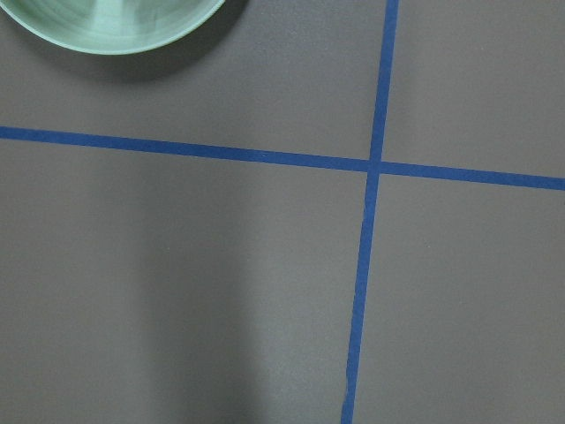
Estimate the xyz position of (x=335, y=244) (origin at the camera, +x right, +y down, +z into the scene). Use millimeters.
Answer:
(46, 29, 353)

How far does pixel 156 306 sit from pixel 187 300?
0.090 feet

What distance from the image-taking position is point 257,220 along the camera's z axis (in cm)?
35.1

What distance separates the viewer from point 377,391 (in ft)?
1.190

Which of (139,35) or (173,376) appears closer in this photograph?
(139,35)

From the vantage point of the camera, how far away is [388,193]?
0.349 metres

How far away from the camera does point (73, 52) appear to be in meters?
0.340

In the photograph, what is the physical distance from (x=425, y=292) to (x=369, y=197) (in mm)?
98

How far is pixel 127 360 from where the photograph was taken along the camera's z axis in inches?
14.16

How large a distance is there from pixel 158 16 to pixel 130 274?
0.711 feet

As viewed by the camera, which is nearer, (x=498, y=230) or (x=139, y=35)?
(x=139, y=35)

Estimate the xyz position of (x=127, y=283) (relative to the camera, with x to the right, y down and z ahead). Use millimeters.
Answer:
(-135, 64, 355)

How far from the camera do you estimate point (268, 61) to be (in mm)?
340

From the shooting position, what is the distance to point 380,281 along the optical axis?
355 mm

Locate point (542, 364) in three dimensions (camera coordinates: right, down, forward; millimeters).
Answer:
(231, 137, 361)

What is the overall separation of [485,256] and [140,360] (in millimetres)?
316

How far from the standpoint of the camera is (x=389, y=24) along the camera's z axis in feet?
1.109

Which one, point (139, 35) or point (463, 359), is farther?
point (463, 359)

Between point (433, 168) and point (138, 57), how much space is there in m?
0.265

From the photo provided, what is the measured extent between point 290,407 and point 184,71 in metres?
0.306

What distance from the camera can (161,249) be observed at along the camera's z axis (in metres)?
0.353
